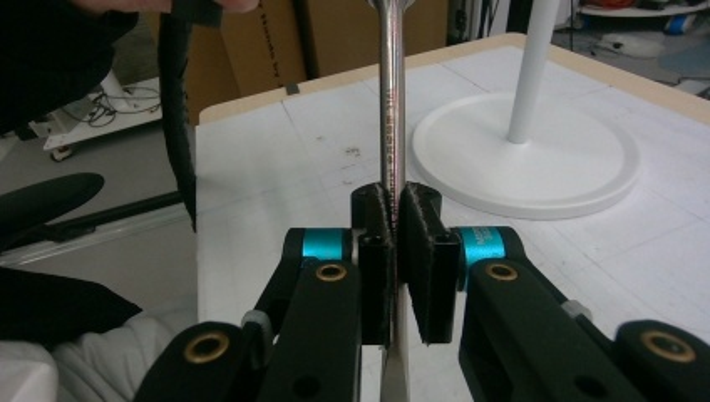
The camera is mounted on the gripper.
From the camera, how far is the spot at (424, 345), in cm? approximately 22.3 cm
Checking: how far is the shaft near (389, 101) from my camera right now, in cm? approximately 9.7 cm
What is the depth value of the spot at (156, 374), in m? approximately 0.051 m
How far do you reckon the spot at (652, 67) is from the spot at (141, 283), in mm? approximately 2658 mm
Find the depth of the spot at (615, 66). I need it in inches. approximately 81.2 in
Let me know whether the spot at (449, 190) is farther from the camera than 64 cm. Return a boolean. false
